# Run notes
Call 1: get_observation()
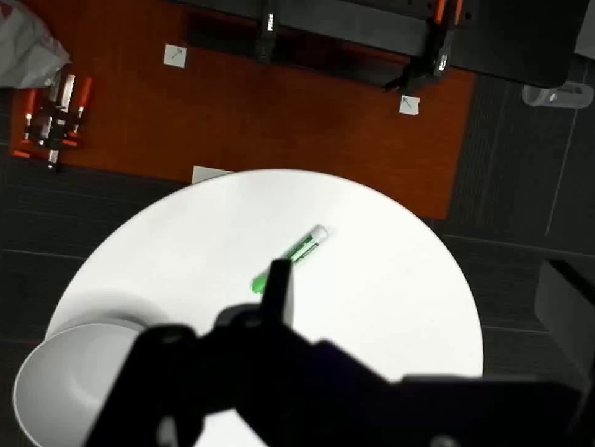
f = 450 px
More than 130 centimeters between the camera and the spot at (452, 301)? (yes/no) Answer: No.
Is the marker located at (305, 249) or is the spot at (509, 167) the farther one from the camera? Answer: spot at (509, 167)
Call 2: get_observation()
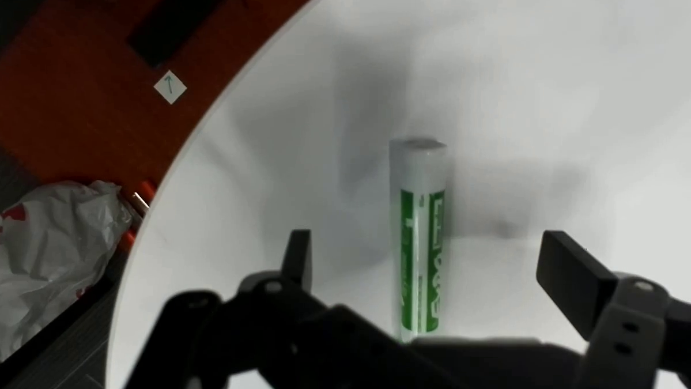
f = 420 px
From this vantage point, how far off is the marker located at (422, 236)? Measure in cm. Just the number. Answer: 16.7
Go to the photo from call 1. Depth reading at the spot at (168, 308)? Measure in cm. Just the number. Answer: 58.7
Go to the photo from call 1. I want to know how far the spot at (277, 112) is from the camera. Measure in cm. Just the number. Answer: 125.4
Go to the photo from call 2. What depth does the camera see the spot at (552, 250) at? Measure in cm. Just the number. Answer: 14.8
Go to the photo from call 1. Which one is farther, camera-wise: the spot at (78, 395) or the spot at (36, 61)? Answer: spot at (36, 61)
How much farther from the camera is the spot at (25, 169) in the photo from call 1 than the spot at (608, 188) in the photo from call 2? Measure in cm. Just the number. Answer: 103.7
